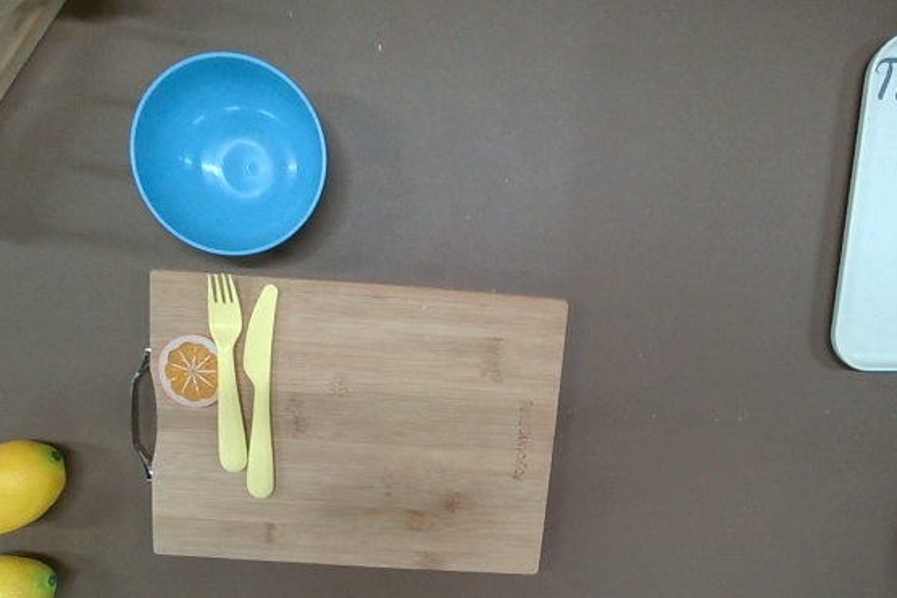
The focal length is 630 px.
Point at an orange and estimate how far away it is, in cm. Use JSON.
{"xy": [189, 357], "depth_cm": 49.0}
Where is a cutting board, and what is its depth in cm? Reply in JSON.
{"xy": [415, 394], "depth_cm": 50.7}
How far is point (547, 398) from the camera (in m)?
0.513
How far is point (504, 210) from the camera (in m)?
0.498
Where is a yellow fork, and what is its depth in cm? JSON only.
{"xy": [226, 310], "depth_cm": 48.4}
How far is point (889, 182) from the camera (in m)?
0.506
